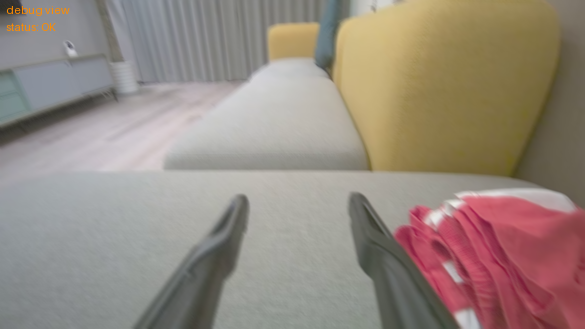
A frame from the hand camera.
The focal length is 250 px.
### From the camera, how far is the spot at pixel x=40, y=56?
Around 230.6cm

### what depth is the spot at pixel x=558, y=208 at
Around 20.6cm

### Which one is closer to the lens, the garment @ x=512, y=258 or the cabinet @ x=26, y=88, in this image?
The garment

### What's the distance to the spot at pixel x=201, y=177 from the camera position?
Around 46.3cm

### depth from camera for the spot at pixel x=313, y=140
Around 66.5cm

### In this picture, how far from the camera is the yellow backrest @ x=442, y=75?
Around 47.1cm

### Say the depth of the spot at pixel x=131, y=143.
Around 166.9cm

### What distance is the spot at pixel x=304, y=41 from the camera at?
Around 264.1cm

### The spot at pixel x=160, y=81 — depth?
Around 386.3cm

